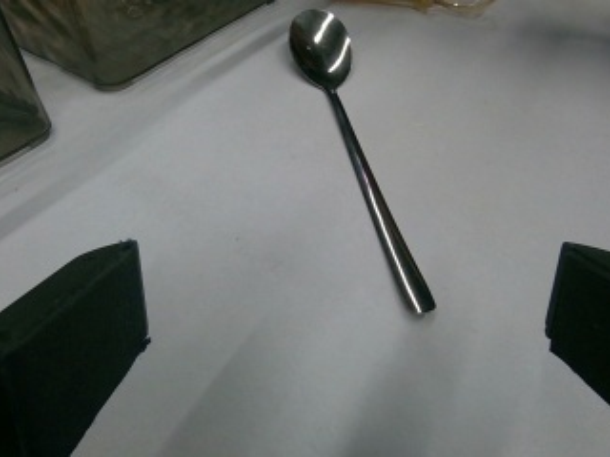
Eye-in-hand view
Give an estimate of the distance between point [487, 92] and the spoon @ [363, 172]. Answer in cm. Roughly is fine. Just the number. 11
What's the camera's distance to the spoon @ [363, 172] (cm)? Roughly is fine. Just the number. 18
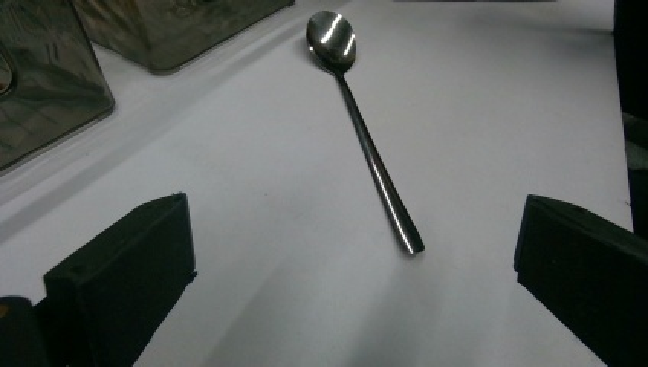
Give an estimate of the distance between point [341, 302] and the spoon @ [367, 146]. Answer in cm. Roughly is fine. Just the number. 9
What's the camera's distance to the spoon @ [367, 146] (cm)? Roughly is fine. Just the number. 18
